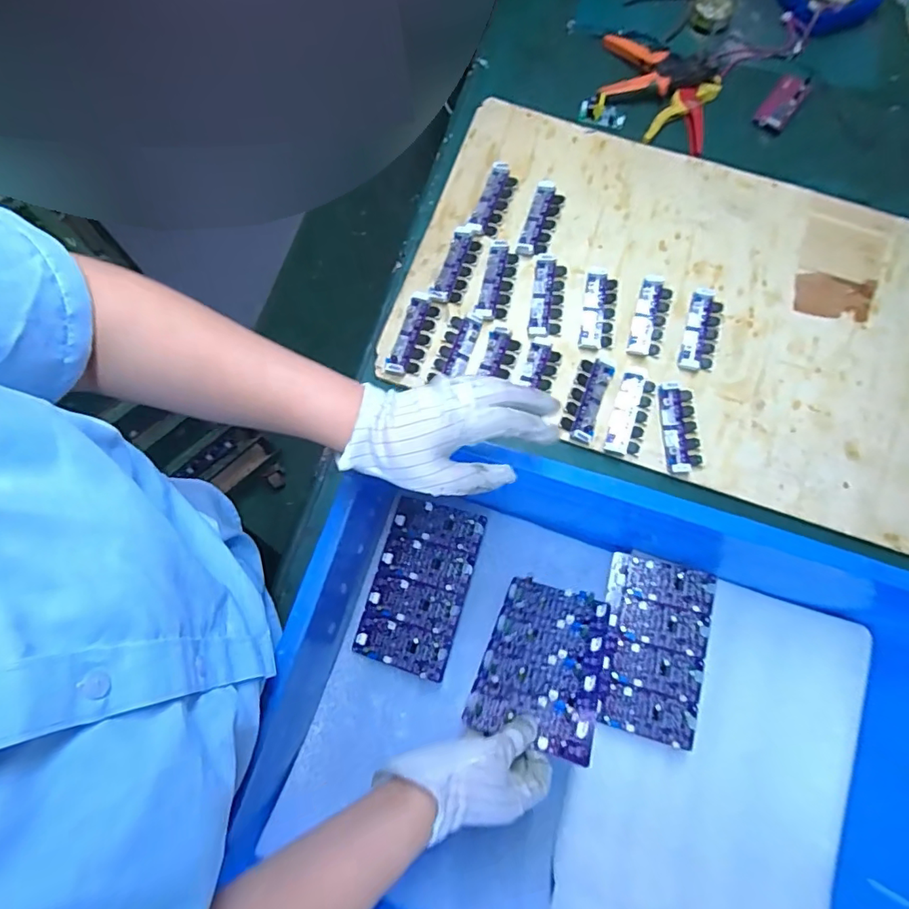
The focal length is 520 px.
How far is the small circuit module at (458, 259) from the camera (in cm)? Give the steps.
Endpoints: (474, 225), (442, 301)
True size ≈ 11.8 cm
Size in pixels = sqrt((474 - 442)^2 + (301 - 225)^2) = 82 px
Distance from the camera = focal length * true size / size in pixels = 520 * 11.8 / 82 = 74.8 cm
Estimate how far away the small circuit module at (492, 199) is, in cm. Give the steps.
Endpoints: (508, 167), (479, 232)
True size ≈ 10.6 cm
Size in pixels = sqrt((508 - 479)^2 + (232 - 167)^2) = 71 px
Distance from the camera = focal length * true size / size in pixels = 520 * 10.6 / 71 = 77.6 cm
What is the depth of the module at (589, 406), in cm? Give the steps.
Endpoints: (600, 359), (572, 440)
True size ≈ 11.6 cm
Size in pixels = sqrt((600 - 572)^2 + (440 - 359)^2) = 86 px
Distance from the camera = focal length * true size / size in pixels = 520 * 11.6 / 86 = 70.1 cm
